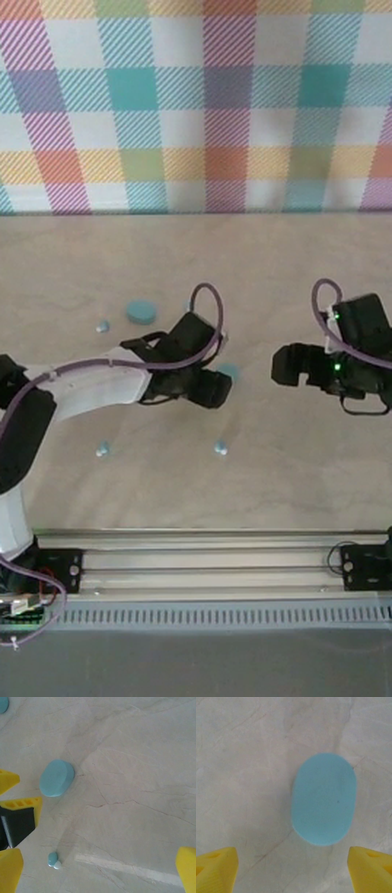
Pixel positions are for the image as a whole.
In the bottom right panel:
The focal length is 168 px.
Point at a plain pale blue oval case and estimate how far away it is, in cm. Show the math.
Pixel: (324, 799)
Endpoints: (320, 845), (326, 752)
Size in pixels = √((326 - 320)² + (845 - 752)²) = 93 px
Real size ≈ 5.8 cm
Distance from the camera = focal length · real size / size in pixels = 168 · 5.8 / 93 = 10.5 cm
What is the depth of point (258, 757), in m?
0.128
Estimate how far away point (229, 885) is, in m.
0.081
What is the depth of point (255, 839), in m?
0.124
